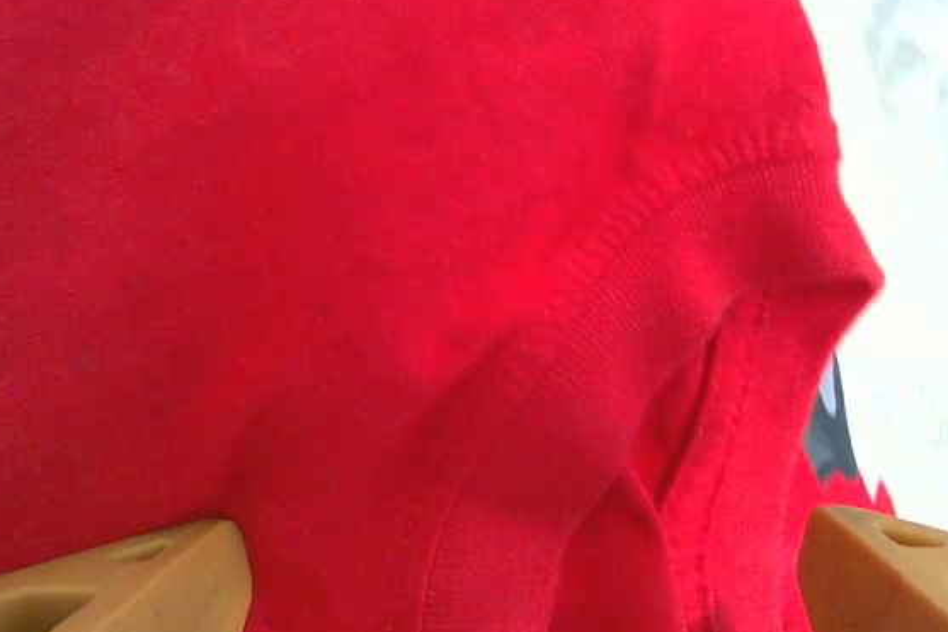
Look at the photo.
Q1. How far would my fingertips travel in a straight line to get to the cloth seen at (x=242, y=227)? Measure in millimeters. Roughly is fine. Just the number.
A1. 56

